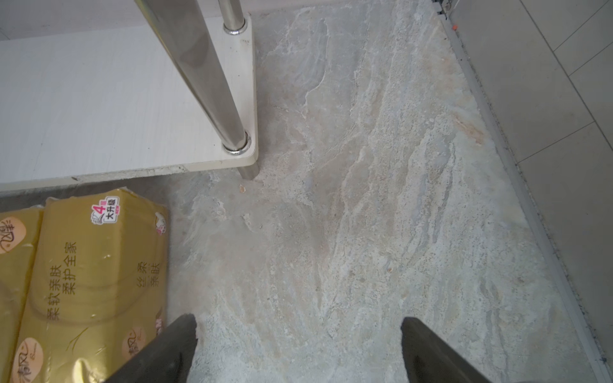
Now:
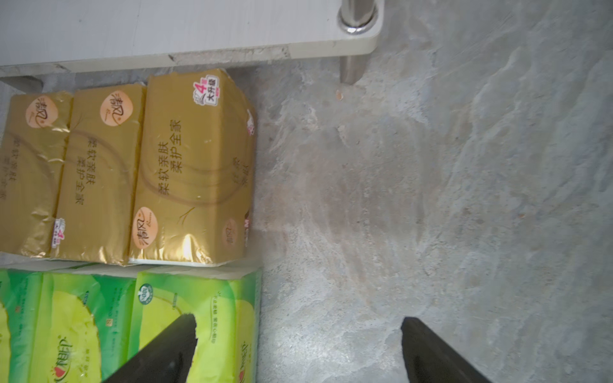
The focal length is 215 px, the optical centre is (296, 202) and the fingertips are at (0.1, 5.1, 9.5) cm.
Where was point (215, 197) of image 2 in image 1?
[112, 311]
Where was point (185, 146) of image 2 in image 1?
[81, 266]
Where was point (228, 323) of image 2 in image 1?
out of view
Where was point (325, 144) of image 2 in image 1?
[234, 231]
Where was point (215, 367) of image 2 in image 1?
out of view
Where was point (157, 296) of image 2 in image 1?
out of view
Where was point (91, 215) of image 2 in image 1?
out of view
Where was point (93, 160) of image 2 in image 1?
out of view
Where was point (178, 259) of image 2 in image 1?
out of view
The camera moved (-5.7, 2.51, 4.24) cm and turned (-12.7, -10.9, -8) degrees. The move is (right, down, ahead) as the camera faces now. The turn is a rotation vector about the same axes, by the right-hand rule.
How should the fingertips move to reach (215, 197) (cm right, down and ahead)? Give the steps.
In image 1: (112, 311)
Lens distortion: small
Without the rotation = (112, 311) rotated by (12.7, 10.9, 8) degrees = (175, 228)
Disparity in x = 175 - 215 = -40 px
Pixels from centre = 175 - 296 = -121 px
Depth = (focal length · move right - pixels from centre · move ahead) / disparity = (215 · (-5.7) - (-121) · 4.24) / (-40) = (-1225.5 - (-513.04)) / (-40) = -712.46 / (-40) = 17.8 cm
Right of the camera = (x - centre x) · depth / focal length = (215 - 296) · 17.8 / 215 = -6.7 cm
Down from the camera = (y - centre y) · depth / focal length = (197 - 202) · 17.8 / 215 = -0.4 cm
Offset = (right, down, depth) - fingertips = (-6.7, -0.4, 17.8) - (0.1, 5.1, 9.5) = (-6.8, -5.5, 8.3) cm
Between the fingers? no
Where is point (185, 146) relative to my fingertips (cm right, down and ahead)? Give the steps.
In image 1: (81, 266)
Lens distortion: small, but non-square pixels can throw off triangulation
Depth by eye ≈ 17.6 cm
Right of the camera ≈ -9.1 cm
Down from the camera ≈ -4.3 cm
Offset = (right, down, depth) - fingertips = (-9.1, -4.3, 17.6) - (0.1, 5.1, 9.5) = (-9.2, -9.4, 8.1) cm
Between the fingers? no
